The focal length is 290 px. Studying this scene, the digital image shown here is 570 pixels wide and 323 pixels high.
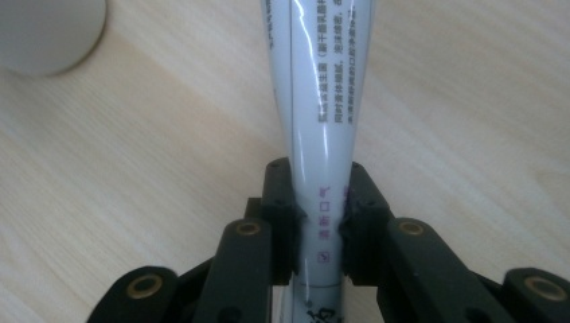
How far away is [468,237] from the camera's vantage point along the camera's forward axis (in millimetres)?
134

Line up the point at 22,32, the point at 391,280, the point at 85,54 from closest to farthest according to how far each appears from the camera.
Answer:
the point at 391,280, the point at 22,32, the point at 85,54

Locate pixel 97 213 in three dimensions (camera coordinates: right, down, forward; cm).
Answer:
(-9.8, 2.7, 15.2)

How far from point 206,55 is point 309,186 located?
0.106 meters

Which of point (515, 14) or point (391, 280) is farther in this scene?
point (515, 14)

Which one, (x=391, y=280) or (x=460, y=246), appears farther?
(x=460, y=246)

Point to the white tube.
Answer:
(323, 121)

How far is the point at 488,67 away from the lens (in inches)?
5.40

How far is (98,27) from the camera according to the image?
15.5 cm

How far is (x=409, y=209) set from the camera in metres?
0.137

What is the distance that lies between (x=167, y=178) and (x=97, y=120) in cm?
5.0

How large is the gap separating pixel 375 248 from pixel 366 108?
0.084 metres

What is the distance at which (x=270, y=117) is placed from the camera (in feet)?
0.478

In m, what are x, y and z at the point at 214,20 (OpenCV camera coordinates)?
(-0.036, -0.073, 0.152)

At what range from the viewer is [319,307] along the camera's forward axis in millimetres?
82

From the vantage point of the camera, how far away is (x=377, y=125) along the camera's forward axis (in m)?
0.141

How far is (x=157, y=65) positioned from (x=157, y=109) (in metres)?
0.024

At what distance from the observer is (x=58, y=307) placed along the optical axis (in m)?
0.151
